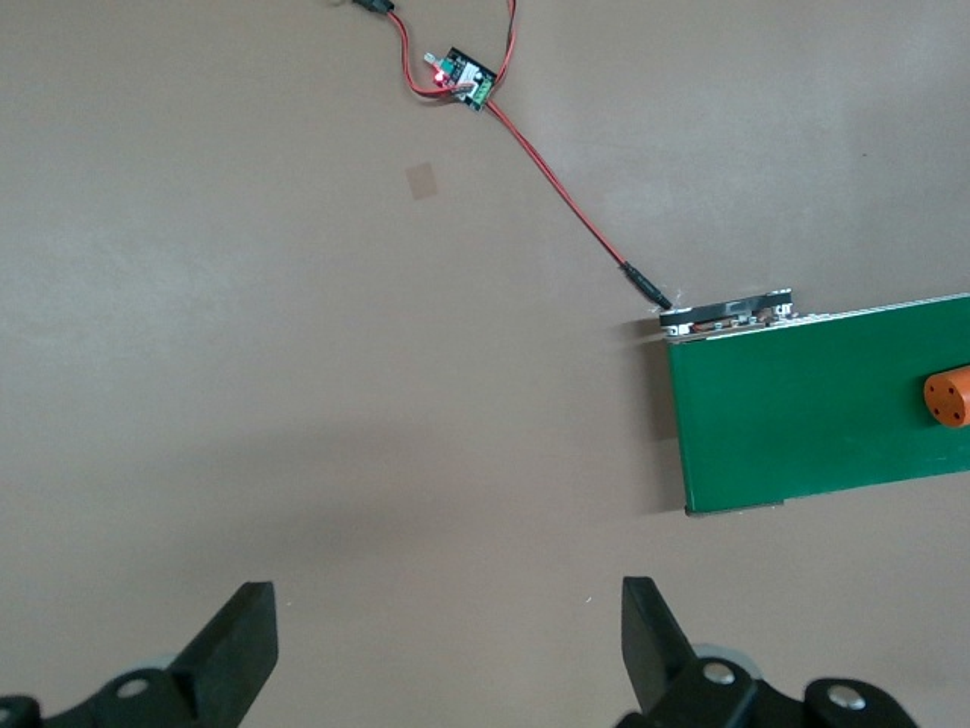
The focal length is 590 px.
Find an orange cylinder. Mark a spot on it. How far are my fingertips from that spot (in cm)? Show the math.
Where the fingertips would meet: at (452, 592), depth: about 16.4 cm
Orange cylinder: at (948, 387), depth: about 45.9 cm
Forward = object depth - fingertip depth = 45.9 - 16.4 = 29.5 cm
Right of the fingertips: about 37.2 cm
Down from the fingertips: about -4.9 cm
Total distance = sqrt(forward^2 + right^2 + down^2) = sqrt(29.5^2 + 37.2^2 + (-4.9)^2) = 47.7 cm
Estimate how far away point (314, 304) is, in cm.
55.7
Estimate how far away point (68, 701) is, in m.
0.61
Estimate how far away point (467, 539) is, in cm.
58.3
